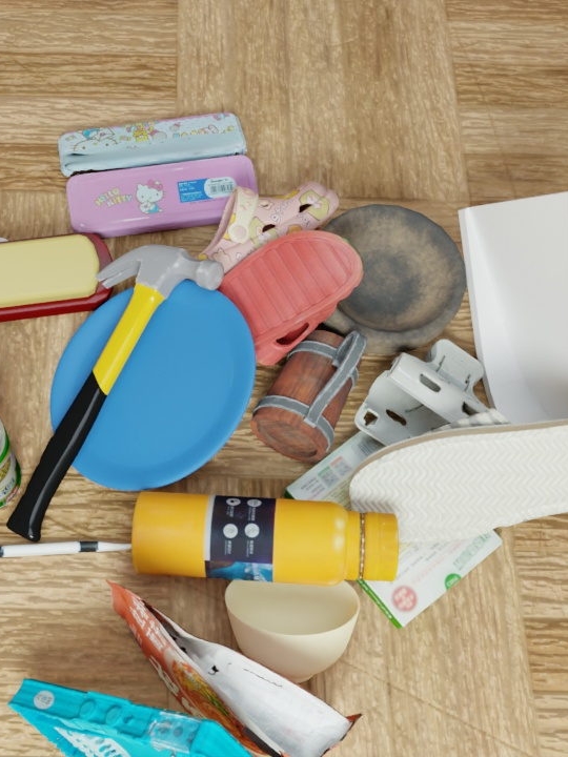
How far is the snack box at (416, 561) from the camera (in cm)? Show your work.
Opposite edges: (334, 450), (451, 587)
Real span across the view ≈ 17.6 cm
Span in the image = √((451 - 334)² + (587 - 450)²) = 180 px
Focal length ≈ 970 px
Depth = focal length × real span / span in the image = 970 × 17.6 / 180 = 94.8 cm
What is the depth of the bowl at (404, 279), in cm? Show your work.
Opposite edges: (394, 205), (394, 354)
Real span across the view ≈ 15.6 cm
Span in the image = 354 - 205 = 149 px
Depth = focal length × real span / span in the image = 970 × 15.6 / 149 = 101.6 cm
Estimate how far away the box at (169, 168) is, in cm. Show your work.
Opposite edges: (66, 190), (253, 166)
Real span across the view ≈ 21.3 cm
Span in the image = √((253 - 66)² + (190 - 166)²) = 189 px
Depth = focal length × real span / span in the image = 970 × 21.3 / 189 = 109.3 cm
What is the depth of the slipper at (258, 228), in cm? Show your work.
Opposite edges: (199, 257), (335, 192)
Real span across the view ≈ 15.9 cm
Span in the image = √((335 - 199)² + (257 - 192)²) = 151 px
Depth = focal length × real span / span in the image = 970 × 15.9 / 151 = 102.1 cm
